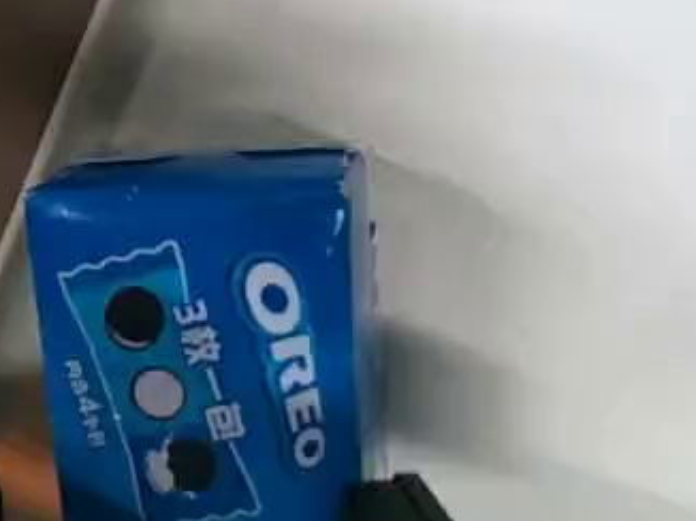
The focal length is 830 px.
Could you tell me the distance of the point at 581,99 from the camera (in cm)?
18.8

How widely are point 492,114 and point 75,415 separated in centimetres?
11.0

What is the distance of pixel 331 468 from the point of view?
0.152 m

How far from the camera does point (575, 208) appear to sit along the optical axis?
0.194 meters

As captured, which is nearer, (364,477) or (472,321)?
(364,477)

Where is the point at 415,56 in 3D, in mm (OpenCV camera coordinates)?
(15, -46, 187)

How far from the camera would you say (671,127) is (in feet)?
0.620

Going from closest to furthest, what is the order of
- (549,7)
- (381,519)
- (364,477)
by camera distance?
1. (381,519)
2. (364,477)
3. (549,7)

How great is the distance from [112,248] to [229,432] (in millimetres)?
40

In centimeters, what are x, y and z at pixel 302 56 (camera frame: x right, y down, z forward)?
(-1.1, -4.7, 18.8)

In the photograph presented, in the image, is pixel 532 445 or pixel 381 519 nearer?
pixel 381 519

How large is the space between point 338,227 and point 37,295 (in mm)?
56

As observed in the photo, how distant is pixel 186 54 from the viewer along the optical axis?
0.189 meters

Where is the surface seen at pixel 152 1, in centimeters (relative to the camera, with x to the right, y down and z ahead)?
(-4.5, -6.0, 18.6)

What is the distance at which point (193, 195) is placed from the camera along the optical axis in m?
0.141

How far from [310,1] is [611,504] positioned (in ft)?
0.460

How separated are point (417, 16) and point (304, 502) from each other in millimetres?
106

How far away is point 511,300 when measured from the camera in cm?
20.0

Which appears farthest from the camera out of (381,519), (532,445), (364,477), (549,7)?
(532,445)

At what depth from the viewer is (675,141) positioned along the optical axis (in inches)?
7.47

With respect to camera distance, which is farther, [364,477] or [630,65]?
[630,65]

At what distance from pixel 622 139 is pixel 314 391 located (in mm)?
92

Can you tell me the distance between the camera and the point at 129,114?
7.59 inches
